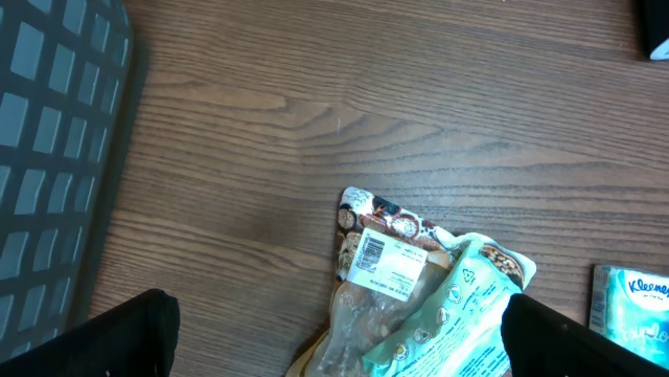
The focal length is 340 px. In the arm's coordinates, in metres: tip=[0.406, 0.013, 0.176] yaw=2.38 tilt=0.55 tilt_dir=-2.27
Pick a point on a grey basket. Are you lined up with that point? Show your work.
Grey basket: at (66, 37)
Going straight down, the gripper lands at: (343, 255)
Gap right in the picture ≈ -0.155 m
Gap up in the picture ≈ 0.127 m
Picture right, in the arm's axes = (cos(yaw), sin(yaw)) = (cos(2.38), sin(2.38)) = (-0.724, 0.690)
Picture up, in the arm's axes = (-sin(yaw), cos(yaw)) = (-0.690, -0.724)
Move = gap right × picture right + gap up × picture up = -0.155 × (-0.724, 0.690) + 0.127 × (-0.690, -0.724) = (0.025, -0.199) m
New position = tip + move = (0.406, 0.013) + (0.025, -0.199) = (0.431, -0.186) m
Length of the move = √(0.025² + (-0.199)²) = 0.201 m
Lined up (within 0.02 m)? 0.201 ≥ 0.02, so no
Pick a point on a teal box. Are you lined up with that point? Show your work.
Teal box: at (630, 291)
Going straight down, the gripper lands at: (343, 255)
Gap right in the picture ≈ 0.209 m
Gap up in the picture ≈ -0.025 m
Picture right, in the arm's axes = (cos(yaw), sin(yaw)) = (cos(2.38), sin(2.38)) = (-0.724, 0.690)
Picture up, in the arm's axes = (-sin(yaw), cos(yaw)) = (-0.690, -0.724)
Move = gap right × picture right + gap up × picture up = 0.209 × (-0.724, 0.690) + (-0.025) × (-0.690, -0.724) = (-0.134, 0.162) m
New position = tip + move = (0.406, 0.013) + (-0.134, 0.162) = (0.272, 0.175) m
Length of the move = √((-0.134)² + 0.162²) = 0.210 m
Lined up (within 0.02 m)? 0.210 ≥ 0.02, so no
